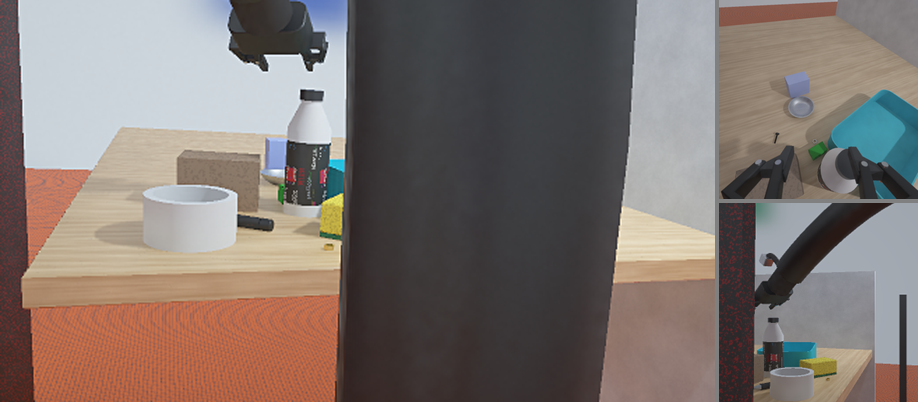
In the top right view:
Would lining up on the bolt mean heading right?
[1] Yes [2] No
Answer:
2
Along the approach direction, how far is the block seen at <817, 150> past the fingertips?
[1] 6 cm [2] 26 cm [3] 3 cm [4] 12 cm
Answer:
4
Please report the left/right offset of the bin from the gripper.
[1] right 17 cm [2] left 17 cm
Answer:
1
